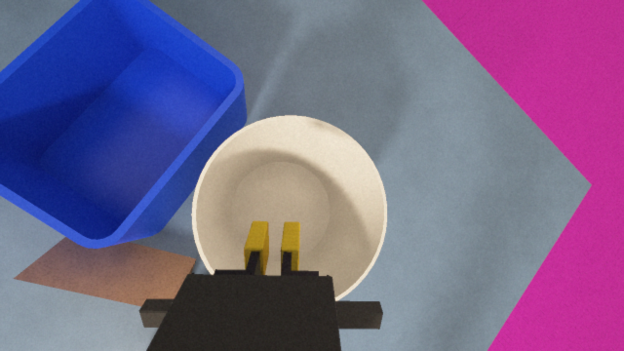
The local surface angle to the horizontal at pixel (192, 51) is 90 degrees.
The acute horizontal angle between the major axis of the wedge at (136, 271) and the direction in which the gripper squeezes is 15 degrees.
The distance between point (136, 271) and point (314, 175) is 0.20 m.
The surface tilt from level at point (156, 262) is 55 degrees.
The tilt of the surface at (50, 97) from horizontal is 90 degrees.
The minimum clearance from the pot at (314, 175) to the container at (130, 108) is 0.02 m.
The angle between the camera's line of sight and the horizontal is 76 degrees.
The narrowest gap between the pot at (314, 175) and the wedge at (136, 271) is 0.04 m.
